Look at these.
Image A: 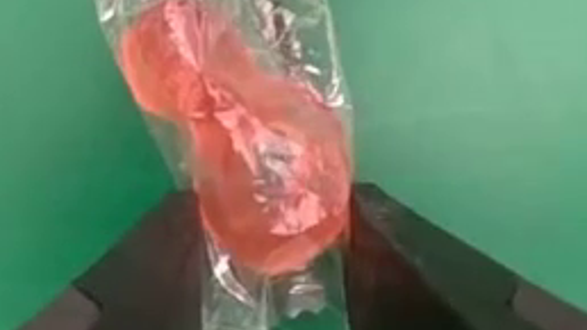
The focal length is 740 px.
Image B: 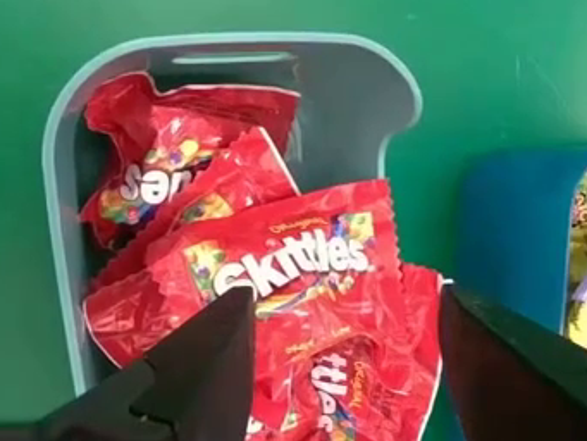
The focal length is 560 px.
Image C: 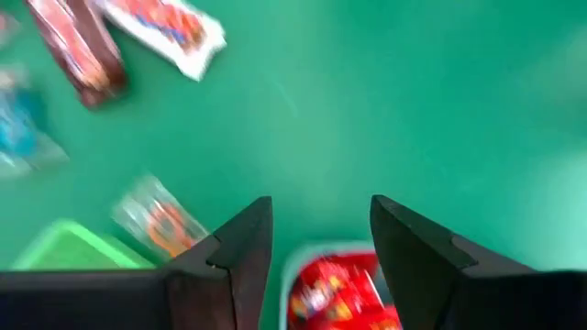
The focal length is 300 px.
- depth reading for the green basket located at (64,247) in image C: 15.1 cm
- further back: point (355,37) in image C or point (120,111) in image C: Point (355,37) in image C
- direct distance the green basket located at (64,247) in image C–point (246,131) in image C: 12.8 cm
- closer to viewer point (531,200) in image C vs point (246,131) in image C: Point (246,131) in image C
